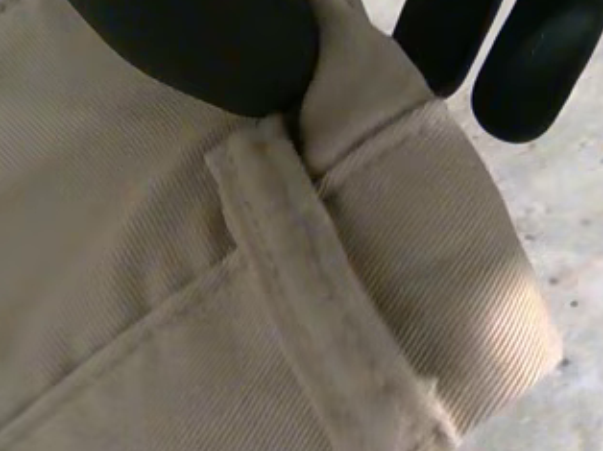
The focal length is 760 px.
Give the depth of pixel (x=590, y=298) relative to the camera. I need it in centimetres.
approx. 53.7 cm
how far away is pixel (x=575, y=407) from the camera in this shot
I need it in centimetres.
approx. 50.9 cm
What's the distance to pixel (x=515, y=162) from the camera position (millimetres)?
approx. 587 mm
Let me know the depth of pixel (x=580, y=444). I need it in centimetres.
approx. 50.0 cm
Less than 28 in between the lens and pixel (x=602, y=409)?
yep
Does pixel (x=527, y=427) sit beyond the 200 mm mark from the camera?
yep
